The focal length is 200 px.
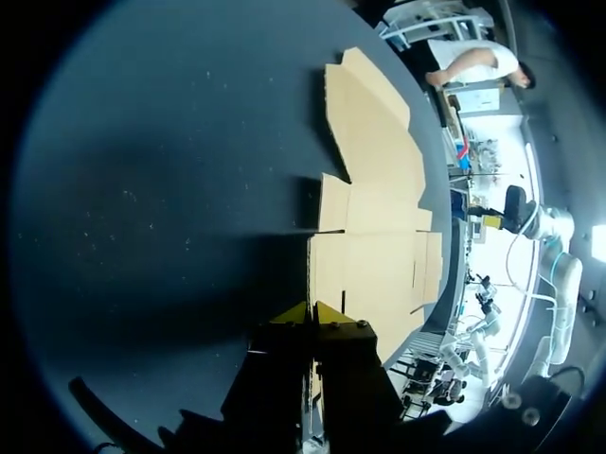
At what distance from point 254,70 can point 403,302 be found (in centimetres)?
30.8

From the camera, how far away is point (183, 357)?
0.240ft

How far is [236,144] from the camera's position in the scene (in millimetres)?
95

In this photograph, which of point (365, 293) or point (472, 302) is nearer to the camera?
point (365, 293)

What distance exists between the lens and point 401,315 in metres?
0.251

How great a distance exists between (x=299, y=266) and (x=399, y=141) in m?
0.226

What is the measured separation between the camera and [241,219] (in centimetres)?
10.0

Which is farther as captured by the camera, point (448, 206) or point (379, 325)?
point (448, 206)

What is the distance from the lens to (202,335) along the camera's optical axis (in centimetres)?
8.2

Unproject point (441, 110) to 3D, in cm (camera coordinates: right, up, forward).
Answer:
(89.7, 85.4, 95.8)

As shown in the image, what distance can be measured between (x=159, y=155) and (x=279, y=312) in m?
0.111

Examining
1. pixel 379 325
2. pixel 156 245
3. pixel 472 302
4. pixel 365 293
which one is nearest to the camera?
pixel 156 245

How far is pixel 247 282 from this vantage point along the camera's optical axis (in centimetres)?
10.2

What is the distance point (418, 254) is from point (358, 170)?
7.47 inches

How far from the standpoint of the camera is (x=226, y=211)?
9.4 centimetres

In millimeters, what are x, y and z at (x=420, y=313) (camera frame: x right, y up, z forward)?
(207, -151, 316)

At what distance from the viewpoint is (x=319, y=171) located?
138 mm

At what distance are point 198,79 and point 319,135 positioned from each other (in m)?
0.096

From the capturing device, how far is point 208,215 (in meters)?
0.088

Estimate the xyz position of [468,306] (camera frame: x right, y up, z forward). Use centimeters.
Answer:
(327.3, -152.9, 301.0)

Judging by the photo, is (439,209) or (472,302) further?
(472,302)

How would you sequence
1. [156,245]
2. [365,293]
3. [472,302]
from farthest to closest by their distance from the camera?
1. [472,302]
2. [365,293]
3. [156,245]

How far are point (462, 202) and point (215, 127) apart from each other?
14.532 feet
